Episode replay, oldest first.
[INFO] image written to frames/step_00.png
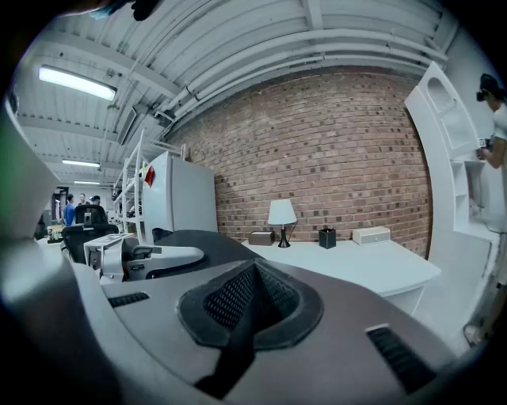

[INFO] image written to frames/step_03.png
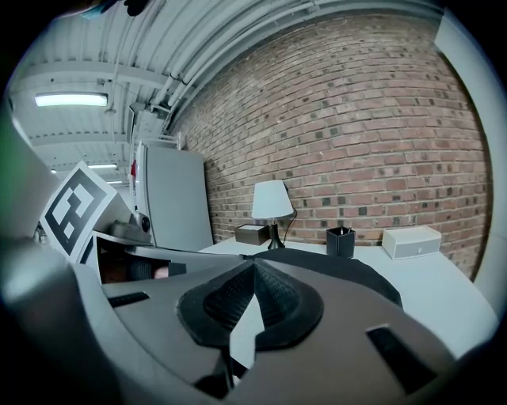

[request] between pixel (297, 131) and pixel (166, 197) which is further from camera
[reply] Farther: pixel (166, 197)
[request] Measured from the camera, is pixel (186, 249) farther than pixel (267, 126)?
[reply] Yes
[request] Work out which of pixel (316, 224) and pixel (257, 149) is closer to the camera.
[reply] Looks like pixel (316, 224).
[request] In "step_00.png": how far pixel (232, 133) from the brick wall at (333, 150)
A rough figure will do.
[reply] roughly 1062 millimetres
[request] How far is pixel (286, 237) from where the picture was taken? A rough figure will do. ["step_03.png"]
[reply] The depth is 725 millimetres.
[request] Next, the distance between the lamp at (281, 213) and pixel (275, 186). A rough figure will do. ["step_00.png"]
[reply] Somewhere around 314 millimetres.
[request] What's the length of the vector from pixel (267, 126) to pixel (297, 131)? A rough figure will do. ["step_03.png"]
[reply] About 218 millimetres apart.
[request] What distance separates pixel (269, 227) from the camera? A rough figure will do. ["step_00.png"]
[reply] 1073 millimetres from the camera.
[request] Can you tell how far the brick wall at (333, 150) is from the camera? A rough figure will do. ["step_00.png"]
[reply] Roughly 840 millimetres from the viewpoint.
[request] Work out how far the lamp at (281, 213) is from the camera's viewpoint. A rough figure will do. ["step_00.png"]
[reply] It's roughly 824 millimetres from the lens.
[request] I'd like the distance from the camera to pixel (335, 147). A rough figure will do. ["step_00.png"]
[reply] Roughly 833 millimetres from the viewpoint.
